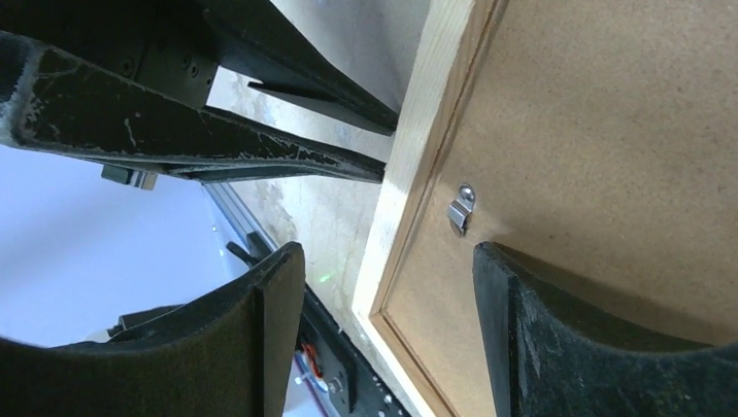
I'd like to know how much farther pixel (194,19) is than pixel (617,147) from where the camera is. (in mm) Around 32 mm.
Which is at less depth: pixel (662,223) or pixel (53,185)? Pixel (662,223).
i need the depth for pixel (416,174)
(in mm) Around 157 mm.
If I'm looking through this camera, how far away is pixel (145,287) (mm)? Around 672 mm.
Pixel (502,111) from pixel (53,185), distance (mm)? Around 567 mm.
